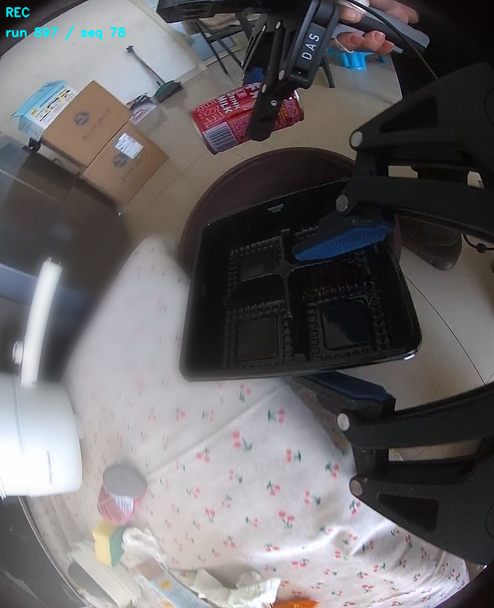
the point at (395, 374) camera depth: 37.5 cm
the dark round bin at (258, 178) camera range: 30.0 cm
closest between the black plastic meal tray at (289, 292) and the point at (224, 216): the black plastic meal tray at (289, 292)
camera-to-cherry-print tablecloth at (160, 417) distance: 20.7 cm
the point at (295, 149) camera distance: 24.5 cm
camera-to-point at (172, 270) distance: 24.0 cm
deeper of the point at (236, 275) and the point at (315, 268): the point at (236, 275)
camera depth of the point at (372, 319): 10.6 cm
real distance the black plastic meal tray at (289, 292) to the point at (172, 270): 16.1 cm
